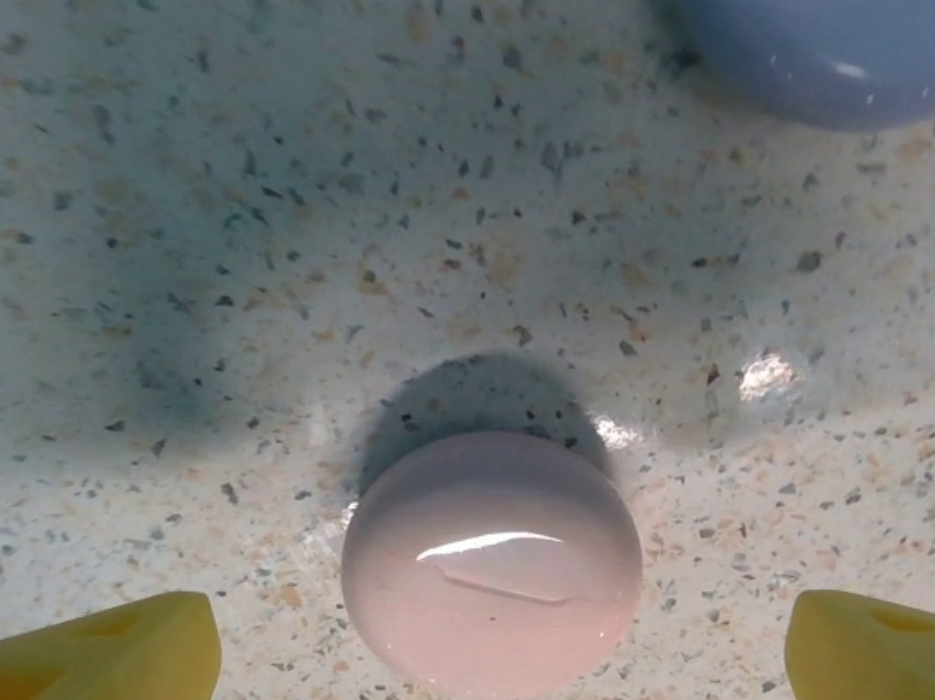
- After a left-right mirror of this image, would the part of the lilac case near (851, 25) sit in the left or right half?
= left
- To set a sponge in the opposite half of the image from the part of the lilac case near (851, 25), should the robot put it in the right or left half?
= left
